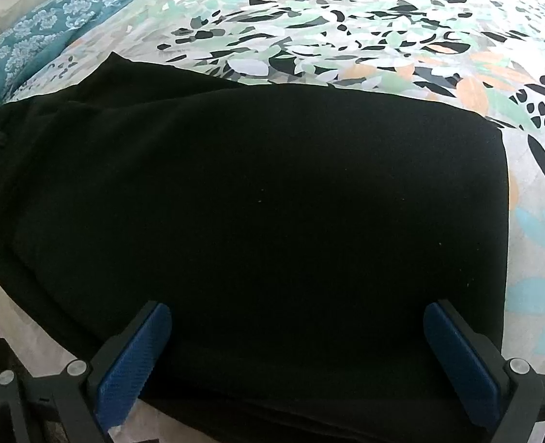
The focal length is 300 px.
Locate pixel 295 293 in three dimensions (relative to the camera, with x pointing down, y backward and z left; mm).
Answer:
(28, -115, -9)

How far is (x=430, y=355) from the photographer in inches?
3.59

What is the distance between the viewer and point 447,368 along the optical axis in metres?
0.078

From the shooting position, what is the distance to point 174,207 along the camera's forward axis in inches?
5.63

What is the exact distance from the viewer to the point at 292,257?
0.396ft

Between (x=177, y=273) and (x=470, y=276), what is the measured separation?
0.125 m

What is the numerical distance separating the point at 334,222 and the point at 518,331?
9.8 cm

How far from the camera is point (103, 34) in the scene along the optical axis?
0.445 metres

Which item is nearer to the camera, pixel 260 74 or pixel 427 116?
pixel 427 116

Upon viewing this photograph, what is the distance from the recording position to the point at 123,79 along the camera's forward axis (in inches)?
9.37

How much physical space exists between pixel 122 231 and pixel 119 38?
455 mm

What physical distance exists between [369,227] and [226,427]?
0.328 ft

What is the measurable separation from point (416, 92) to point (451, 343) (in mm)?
167

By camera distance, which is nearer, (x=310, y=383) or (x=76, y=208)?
(x=310, y=383)

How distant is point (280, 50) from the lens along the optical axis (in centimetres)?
24.5

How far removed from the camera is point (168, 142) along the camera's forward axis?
162 mm

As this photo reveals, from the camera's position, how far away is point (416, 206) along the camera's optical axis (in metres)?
0.118

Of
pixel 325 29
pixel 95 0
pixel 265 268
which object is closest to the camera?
pixel 265 268

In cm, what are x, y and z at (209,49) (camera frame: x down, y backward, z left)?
(-18.3, -27.7, 7.1)

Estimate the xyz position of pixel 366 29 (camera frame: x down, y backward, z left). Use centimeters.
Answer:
(-19.6, -24.7, -9.2)

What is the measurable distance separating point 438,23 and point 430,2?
7.7 cm

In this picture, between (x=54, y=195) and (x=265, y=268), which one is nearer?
(x=265, y=268)

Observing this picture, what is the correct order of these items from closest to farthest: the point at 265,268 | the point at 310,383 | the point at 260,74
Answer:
the point at 310,383, the point at 265,268, the point at 260,74
